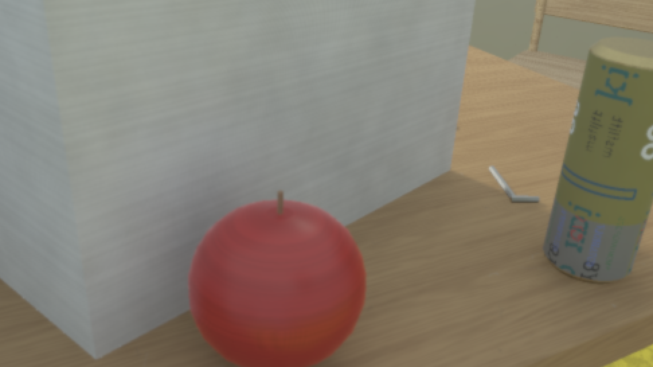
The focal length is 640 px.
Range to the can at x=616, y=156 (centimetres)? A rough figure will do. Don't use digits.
Thirty-three centimetres.
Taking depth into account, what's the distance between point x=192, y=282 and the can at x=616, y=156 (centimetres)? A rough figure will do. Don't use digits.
Twenty-two centimetres.
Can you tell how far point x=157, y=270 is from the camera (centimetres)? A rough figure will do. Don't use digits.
Thirty-one centimetres.
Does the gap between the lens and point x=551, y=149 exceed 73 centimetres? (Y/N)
N.
